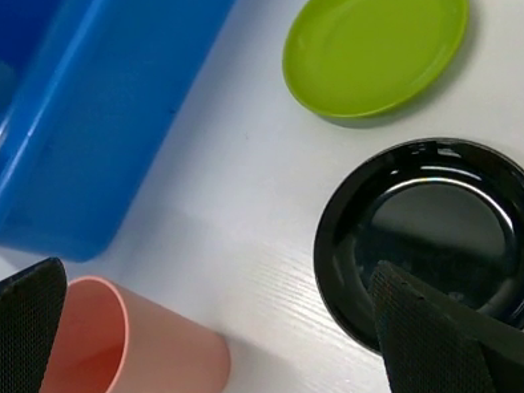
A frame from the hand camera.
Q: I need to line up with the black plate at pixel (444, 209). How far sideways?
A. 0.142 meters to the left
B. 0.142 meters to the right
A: B
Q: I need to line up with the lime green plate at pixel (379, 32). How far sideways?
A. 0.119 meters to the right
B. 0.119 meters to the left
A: A
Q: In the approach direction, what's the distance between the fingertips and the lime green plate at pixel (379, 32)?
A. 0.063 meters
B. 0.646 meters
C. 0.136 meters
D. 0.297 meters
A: D
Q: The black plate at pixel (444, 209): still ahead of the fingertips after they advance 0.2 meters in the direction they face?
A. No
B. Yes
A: A
